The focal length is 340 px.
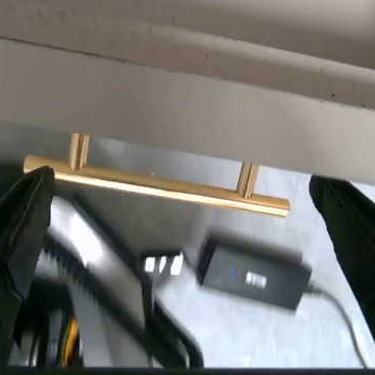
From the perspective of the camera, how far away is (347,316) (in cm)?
84.2

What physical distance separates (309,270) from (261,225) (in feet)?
0.468

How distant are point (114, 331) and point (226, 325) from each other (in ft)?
1.438

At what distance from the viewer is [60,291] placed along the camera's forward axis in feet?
1.347

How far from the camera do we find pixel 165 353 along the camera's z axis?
47.4 centimetres

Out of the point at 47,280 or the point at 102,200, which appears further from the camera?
the point at 102,200

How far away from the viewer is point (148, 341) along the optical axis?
458 millimetres

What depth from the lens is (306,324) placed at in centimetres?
83.5

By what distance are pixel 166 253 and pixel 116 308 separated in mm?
319

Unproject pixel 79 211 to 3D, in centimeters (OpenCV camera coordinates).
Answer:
(-13.2, 3.0, 40.7)

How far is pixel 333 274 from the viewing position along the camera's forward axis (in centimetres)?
80.8

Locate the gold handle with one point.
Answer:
(156,187)

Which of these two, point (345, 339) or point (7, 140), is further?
point (345, 339)

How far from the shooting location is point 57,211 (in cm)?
39.9

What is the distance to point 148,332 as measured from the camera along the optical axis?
45.7 centimetres

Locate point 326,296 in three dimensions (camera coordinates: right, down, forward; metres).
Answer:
(0.324, 0.255, 0.821)

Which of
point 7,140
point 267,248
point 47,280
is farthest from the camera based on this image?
point 267,248

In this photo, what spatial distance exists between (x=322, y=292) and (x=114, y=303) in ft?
1.876
